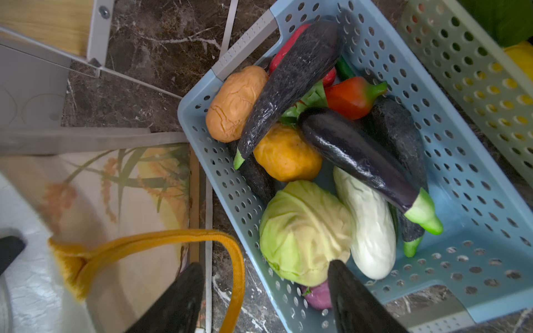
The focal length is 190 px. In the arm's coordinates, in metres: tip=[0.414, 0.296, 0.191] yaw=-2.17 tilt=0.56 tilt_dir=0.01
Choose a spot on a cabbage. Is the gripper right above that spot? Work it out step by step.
Cabbage: pixel (303, 230)
Where the gripper would land: (292, 225)
Error right in the image ≈ 0.009 m
Error up in the image ≈ -0.003 m
Image right, in the arm's axes = (cos(yaw), sin(yaw)) = (cos(-2.17), sin(-2.17)) = (-0.564, -0.826)
Image up, in the arm's axes = (-sin(yaw), cos(yaw)) = (0.826, -0.564)
Move = error right × image right + error up × image up = 0.009 × (-0.564, -0.826) + (-0.003) × (0.826, -0.564) = (-0.008, -0.006) m
Goal = tip + move = (0.414, 0.296) + (-0.008, -0.006) = (0.406, 0.290) m
Distance to move = √((-0.008)² + (-0.006)²) = 0.010 m
Lined up (within 0.02 m)? 0.010 < 0.02, so yes
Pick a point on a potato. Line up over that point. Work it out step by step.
Potato: pixel (234, 103)
Where the gripper would land: (292, 225)
Error right in the image ≈ -0.065 m
Error up in the image ≈ 0.111 m
Image right, in the arm's axes = (cos(yaw), sin(yaw)) = (cos(-2.17), sin(-2.17)) = (-0.564, -0.826)
Image up, in the arm's axes = (-sin(yaw), cos(yaw)) = (0.826, -0.564)
Move = error right × image right + error up × image up = -0.065 × (-0.564, -0.826) + 0.111 × (0.826, -0.564) = (0.128, -0.009) m
Goal = tip + move = (0.414, 0.296) + (0.128, -0.009) = (0.542, 0.287) m
Distance to move = √(0.128² + (-0.009)²) = 0.128 m
Lined up to begin with (within 0.02 m)? 0.128 ≥ 0.02, so no
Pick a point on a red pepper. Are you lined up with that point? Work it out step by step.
Red pepper: pixel (349, 96)
Where the gripper would land: (292, 225)
Error right in the image ≈ 0.049 m
Error up in the image ≈ 0.116 m
Image right, in the arm's axes = (cos(yaw), sin(yaw)) = (cos(-2.17), sin(-2.17)) = (-0.564, -0.826)
Image up, in the arm's axes = (-sin(yaw), cos(yaw)) = (0.826, -0.564)
Move = error right × image right + error up × image up = 0.049 × (-0.564, -0.826) + 0.116 × (0.826, -0.564) = (0.068, -0.106) m
Goal = tip + move = (0.414, 0.296) + (0.068, -0.106) = (0.482, 0.190) m
Distance to move = √(0.068² + (-0.106)²) = 0.126 m
Lined up (within 0.02 m)? 0.126 ≥ 0.02, so no
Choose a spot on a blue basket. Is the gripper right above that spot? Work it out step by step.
Blue basket: pixel (461, 173)
Where the gripper would land: (292, 225)
Error right in the image ≈ 0.138 m
Error up in the image ≈ 0.044 m
Image right, in the arm's axes = (cos(yaw), sin(yaw)) = (cos(-2.17), sin(-2.17)) = (-0.564, -0.826)
Image up, in the arm's axes = (-sin(yaw), cos(yaw)) = (0.826, -0.564)
Move = error right × image right + error up × image up = 0.138 × (-0.564, -0.826) + 0.044 × (0.826, -0.564) = (-0.041, -0.139) m
Goal = tip + move = (0.414, 0.296) + (-0.041, -0.139) = (0.373, 0.157) m
Distance to move = √((-0.041)² + (-0.139)²) = 0.145 m
Lined up (within 0.02 m)? 0.145 ≥ 0.02, so no
